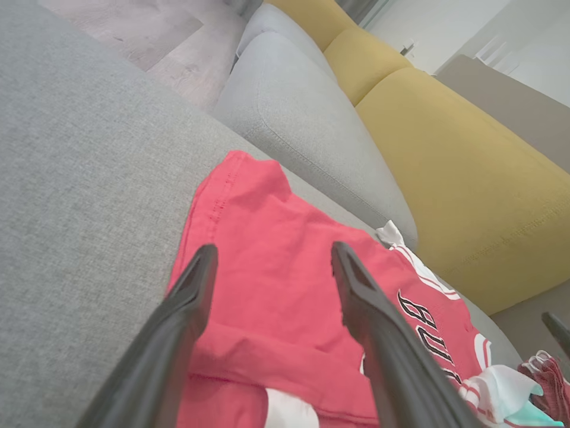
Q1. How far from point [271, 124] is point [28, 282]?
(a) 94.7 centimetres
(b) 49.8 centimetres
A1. b

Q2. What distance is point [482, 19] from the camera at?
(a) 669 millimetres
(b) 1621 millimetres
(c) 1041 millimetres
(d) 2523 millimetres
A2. b

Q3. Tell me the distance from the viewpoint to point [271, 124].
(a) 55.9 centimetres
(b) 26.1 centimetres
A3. a

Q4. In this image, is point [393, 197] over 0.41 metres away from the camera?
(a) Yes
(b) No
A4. a

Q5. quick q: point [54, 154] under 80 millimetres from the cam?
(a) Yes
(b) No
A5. b

